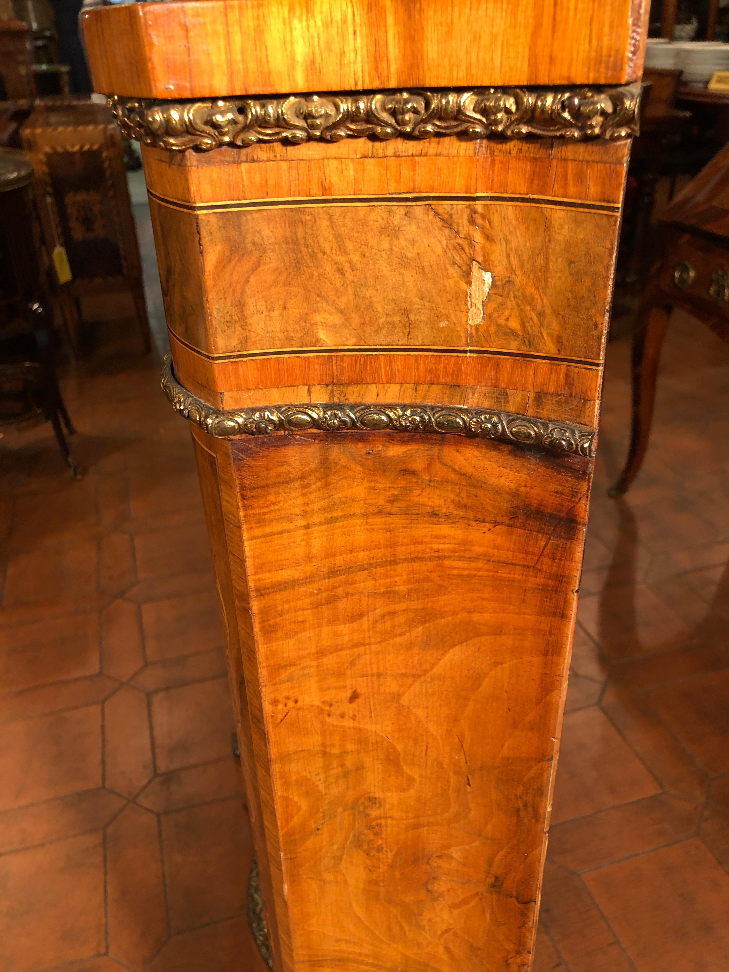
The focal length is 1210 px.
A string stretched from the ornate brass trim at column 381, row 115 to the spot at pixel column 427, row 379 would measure 191 mm.
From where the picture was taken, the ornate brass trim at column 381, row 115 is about 846 mm away.
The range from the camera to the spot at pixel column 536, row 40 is 834 mm.
